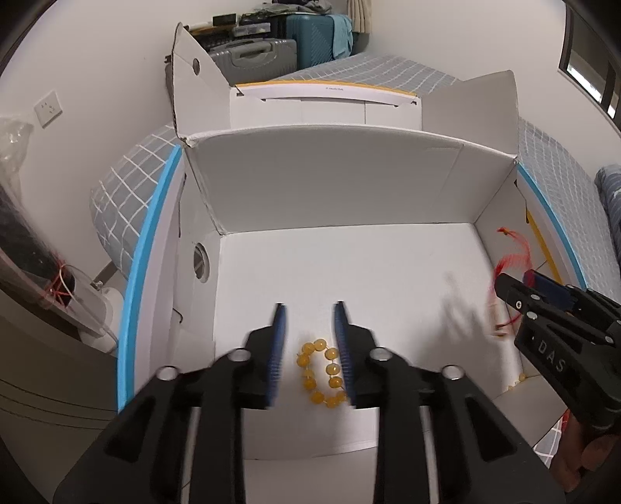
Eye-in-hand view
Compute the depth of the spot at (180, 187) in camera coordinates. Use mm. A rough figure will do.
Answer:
141
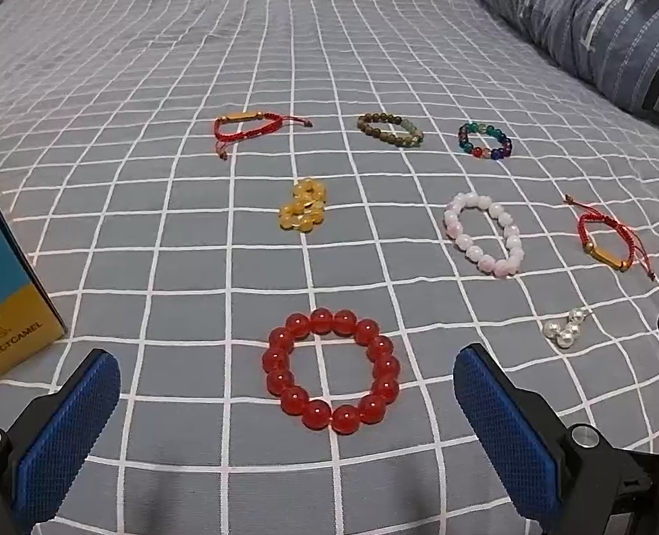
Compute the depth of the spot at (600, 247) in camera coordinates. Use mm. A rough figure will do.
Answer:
299
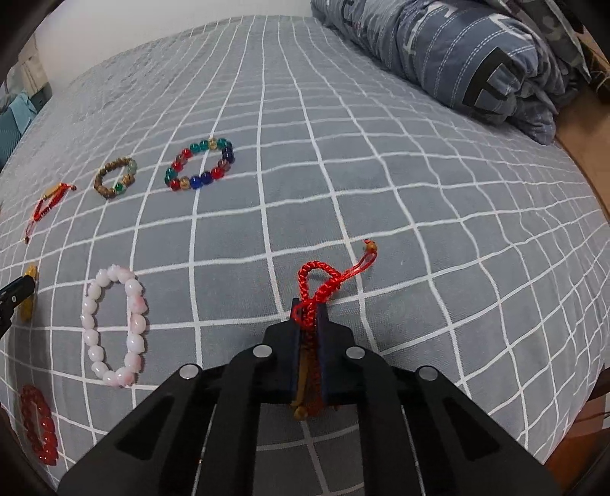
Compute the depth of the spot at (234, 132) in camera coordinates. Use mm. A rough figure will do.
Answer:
204
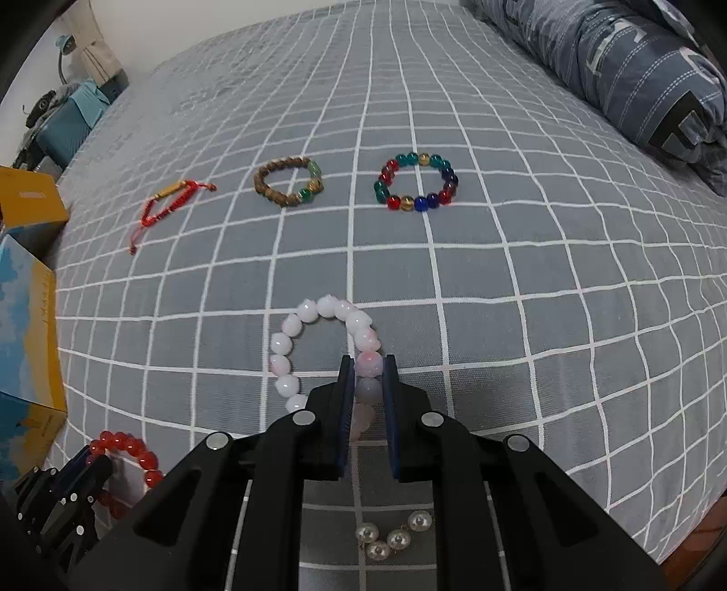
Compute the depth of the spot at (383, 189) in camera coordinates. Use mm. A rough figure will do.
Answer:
185
